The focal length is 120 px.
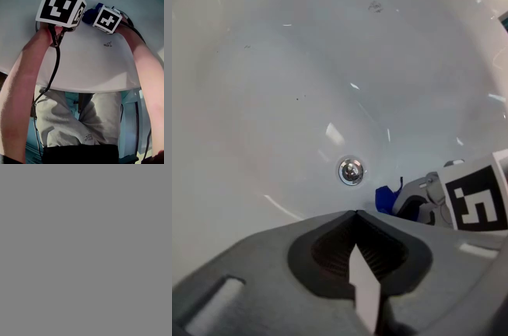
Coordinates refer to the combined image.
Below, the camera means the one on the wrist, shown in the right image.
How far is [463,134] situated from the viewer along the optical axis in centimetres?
20.5

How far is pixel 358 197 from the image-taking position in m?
0.363

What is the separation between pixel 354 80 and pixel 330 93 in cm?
9.0

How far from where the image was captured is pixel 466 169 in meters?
0.071

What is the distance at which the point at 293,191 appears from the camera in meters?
0.348

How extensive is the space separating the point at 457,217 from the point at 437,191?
0.120ft

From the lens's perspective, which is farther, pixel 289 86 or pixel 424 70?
pixel 289 86

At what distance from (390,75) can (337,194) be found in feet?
1.293

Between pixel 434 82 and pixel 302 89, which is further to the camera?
pixel 302 89

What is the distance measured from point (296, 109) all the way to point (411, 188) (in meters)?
0.367

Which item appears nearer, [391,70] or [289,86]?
[391,70]

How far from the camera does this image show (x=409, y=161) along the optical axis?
325mm

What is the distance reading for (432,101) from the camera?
0.747ft

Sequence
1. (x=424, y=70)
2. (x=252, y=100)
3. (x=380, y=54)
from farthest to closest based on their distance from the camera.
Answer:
1. (x=252, y=100)
2. (x=380, y=54)
3. (x=424, y=70)

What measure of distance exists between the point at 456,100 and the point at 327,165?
0.403m

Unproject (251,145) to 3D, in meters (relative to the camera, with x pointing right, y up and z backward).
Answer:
(-0.264, 0.060, -0.312)

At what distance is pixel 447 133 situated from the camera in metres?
0.235

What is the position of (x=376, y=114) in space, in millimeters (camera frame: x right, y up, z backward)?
(114, 171, -334)

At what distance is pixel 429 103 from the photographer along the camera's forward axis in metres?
0.236

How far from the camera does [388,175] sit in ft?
1.162

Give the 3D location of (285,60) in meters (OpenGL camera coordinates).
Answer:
(-0.212, 0.373, -0.313)

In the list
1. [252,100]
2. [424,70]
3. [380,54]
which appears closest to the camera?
[424,70]

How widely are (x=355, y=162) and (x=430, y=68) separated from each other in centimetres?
34.2
